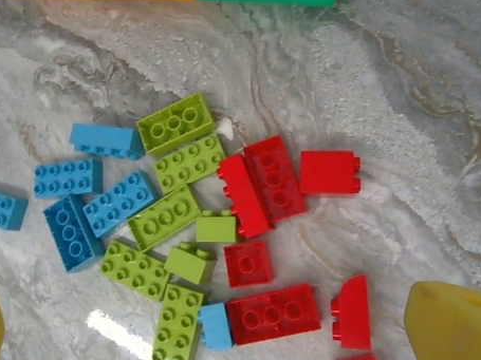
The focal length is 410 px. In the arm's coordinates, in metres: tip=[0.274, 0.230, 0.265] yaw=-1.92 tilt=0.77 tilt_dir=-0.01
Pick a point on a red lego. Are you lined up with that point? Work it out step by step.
Red lego: pixel (280, 313)
Going straight down, the gripper lands at: (301, 276)
Gap right in the picture ≈ -0.015 m
Gap up in the picture ≈ -0.025 m
Picture right, in the arm's axes = (cos(yaw), sin(yaw)) = (cos(-1.92), sin(-1.92)) = (-0.342, -0.940)
Picture up, in the arm's axes = (-sin(yaw), cos(yaw)) = (0.940, -0.342)
Move = gap right * picture right + gap up * picture up = -0.015 * (-0.342, -0.940) + (-0.025) * (0.940, -0.342) = (-0.018, 0.023) m
Goal = tip + move = (0.274, 0.230) + (-0.018, 0.023) = (0.256, 0.253) m
Length of the move = sqrt((-0.018)^2 + 0.023^2) = 0.029 m
Lined up (within 0.02 m)? 0.029 >= 0.02, so no
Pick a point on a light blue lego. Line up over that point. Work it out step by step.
Light blue lego: pixel (132, 193)
Going straight down, the gripper lands at: (301, 276)
Gap right in the picture ≈ -0.137 m
Gap up in the picture ≈ 0.072 m
Picture right, in the arm's axes = (cos(yaw), sin(yaw)) = (cos(-1.92), sin(-1.92)) = (-0.342, -0.940)
Picture up, in the arm's axes = (-sin(yaw), cos(yaw)) = (0.940, -0.342)
Move = gap right * picture right + gap up * picture up = -0.137 * (-0.342, -0.940) + 0.072 * (0.940, -0.342) = (0.115, 0.104) m
Goal = tip + move = (0.274, 0.230) + (0.115, 0.104) = (0.389, 0.334) m
Length of the move = sqrt(0.115^2 + 0.104^2) = 0.155 m
Lined up already (within 0.02 m)? 0.155 >= 0.02, so no
